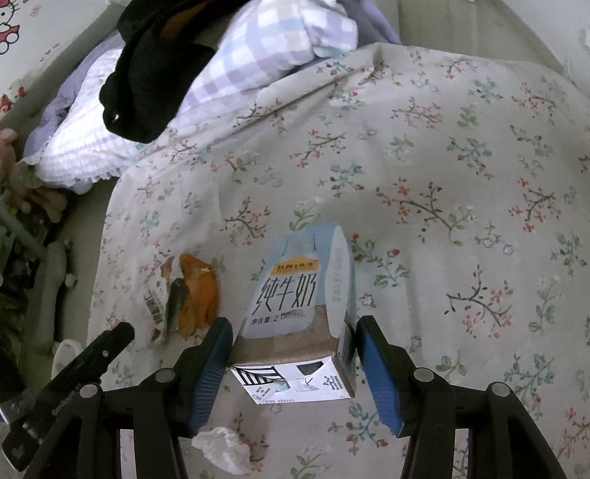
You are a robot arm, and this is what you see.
In this picture, how far from the camera is the surface at (354, 186)?
1) 21.1 centimeters
2) 4.7 centimeters
3) 2.2 centimeters
4) 10.0 centimeters
-> 1)
In this picture, how far from the camera is the surface at (444, 53)?
1) 21.5 centimeters
2) 36.2 centimeters
3) 7.5 centimeters
4) 12.7 centimeters
-> 1)
In this picture, how far from the camera is the surface at (182, 174)?
1) 18.0 centimeters
2) 29.8 centimeters
-> 2)
In this picture, how far from the camera is the surface at (354, 341)?
1) 2.5 centimeters
2) 10.6 centimeters
3) 5.1 centimeters
4) 22.1 centimeters
-> 2)
In this picture, how far from the camera is the surface at (169, 64)?
1) 8.9 centimeters
2) 14.4 centimeters
3) 23.2 centimeters
-> 3)
In this picture, how far from the camera is the surface at (394, 225)?
1) 5.6 centimeters
2) 10.3 centimeters
3) 18.8 centimeters
-> 3)
